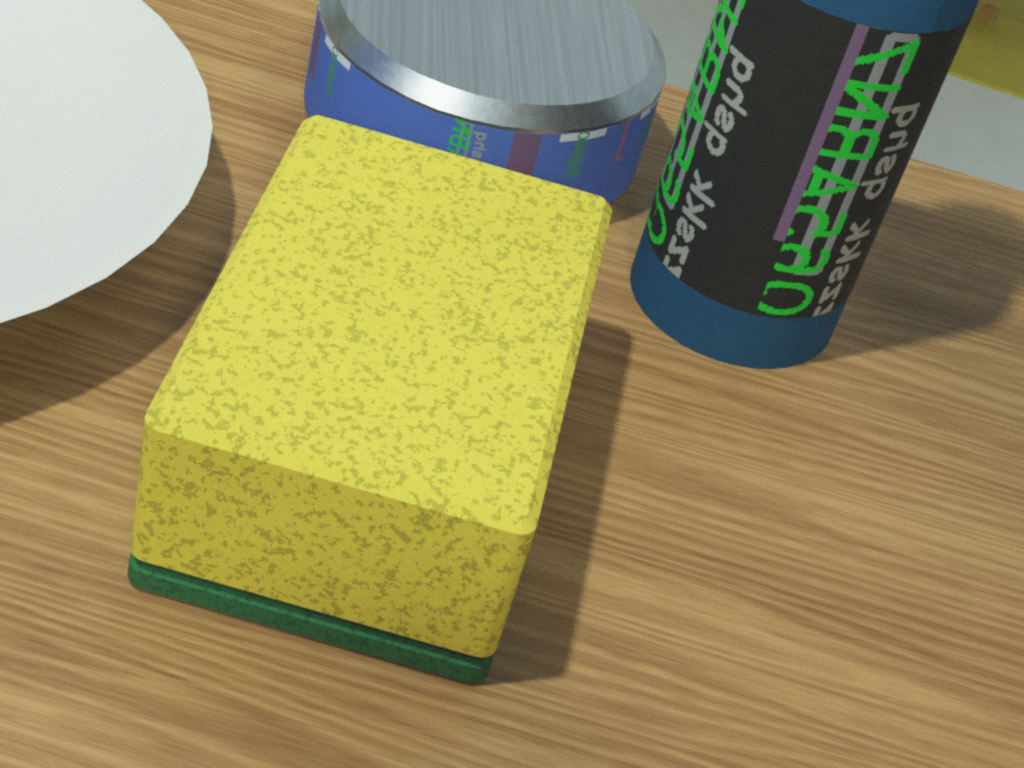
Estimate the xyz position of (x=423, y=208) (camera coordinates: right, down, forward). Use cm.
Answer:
(-1.7, -3.4, 33.6)

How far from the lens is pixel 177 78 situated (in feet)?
1.259

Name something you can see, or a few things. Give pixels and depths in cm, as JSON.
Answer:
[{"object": "sponge", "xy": [372, 401], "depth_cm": 29.1}]

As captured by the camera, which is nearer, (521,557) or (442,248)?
(521,557)

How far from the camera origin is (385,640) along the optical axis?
29.9 cm

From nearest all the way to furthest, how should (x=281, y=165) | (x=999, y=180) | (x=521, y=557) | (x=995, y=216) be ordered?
(x=521, y=557) → (x=281, y=165) → (x=995, y=216) → (x=999, y=180)

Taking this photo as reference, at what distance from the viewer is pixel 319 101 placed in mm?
408

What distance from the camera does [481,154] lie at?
389 millimetres

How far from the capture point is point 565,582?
1.071 feet

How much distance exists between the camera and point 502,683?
0.305m

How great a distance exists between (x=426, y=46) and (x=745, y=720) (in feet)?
0.565

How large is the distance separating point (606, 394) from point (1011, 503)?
91 millimetres

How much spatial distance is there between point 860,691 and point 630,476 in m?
0.064

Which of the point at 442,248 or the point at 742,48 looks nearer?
the point at 442,248

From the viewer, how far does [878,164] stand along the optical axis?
35.7 centimetres

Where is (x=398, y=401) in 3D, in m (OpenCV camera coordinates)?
(-0.019, 0.003, 0.292)

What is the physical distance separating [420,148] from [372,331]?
0.061m

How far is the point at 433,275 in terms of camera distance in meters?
0.321
